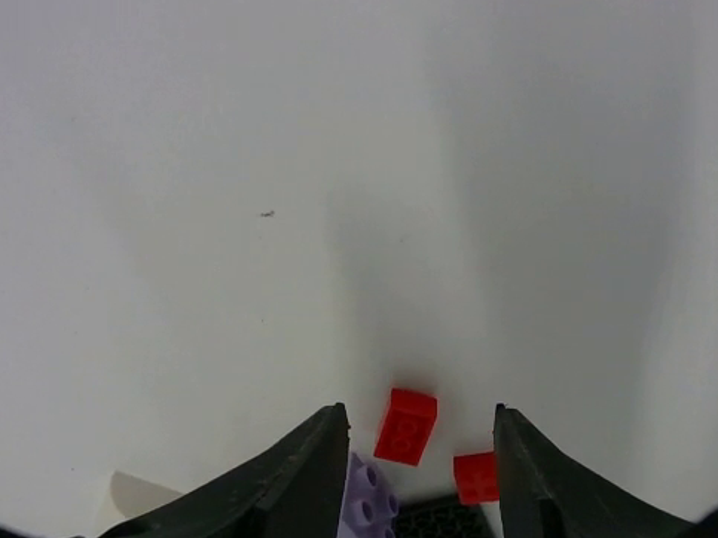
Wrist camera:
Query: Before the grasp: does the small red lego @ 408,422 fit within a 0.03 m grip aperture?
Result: Yes
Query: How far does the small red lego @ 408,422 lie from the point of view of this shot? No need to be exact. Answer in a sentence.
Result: Its depth is about 0.19 m.
